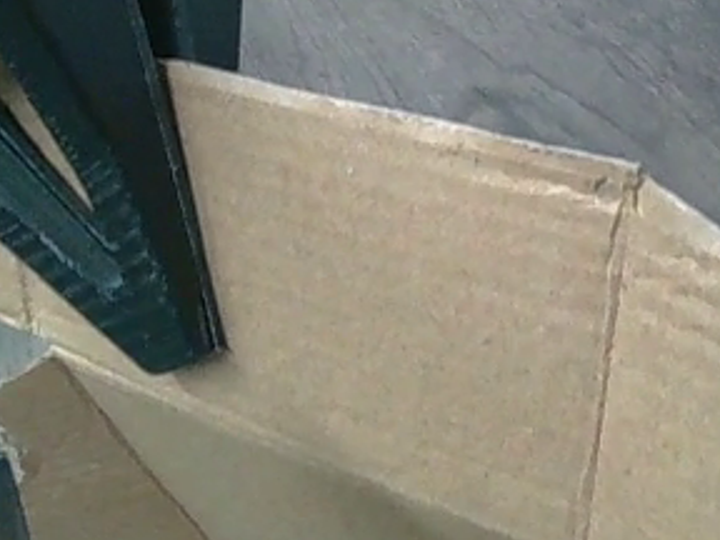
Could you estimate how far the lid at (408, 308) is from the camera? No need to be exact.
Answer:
131 millimeters
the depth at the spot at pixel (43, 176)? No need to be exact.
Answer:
157 millimeters
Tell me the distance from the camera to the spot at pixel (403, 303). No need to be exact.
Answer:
131 millimeters
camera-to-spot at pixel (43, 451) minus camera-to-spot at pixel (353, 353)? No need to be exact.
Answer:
60 millimeters
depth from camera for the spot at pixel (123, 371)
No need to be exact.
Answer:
172 millimeters
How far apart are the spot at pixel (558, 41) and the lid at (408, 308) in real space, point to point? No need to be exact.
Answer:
458 millimeters
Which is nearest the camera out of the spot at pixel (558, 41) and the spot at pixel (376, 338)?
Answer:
The spot at pixel (376, 338)
